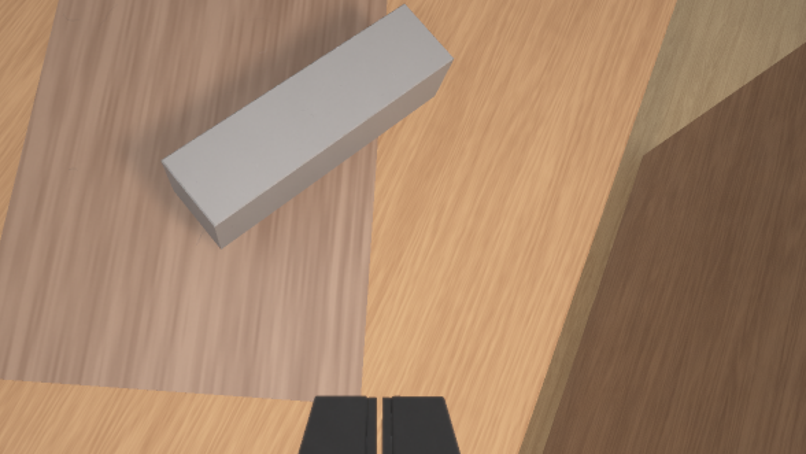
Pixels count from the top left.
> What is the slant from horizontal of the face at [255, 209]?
90°
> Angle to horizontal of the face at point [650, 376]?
90°
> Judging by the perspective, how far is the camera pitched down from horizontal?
68°
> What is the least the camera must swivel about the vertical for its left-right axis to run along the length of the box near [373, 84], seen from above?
41°
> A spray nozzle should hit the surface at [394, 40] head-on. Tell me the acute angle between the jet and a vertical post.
0°
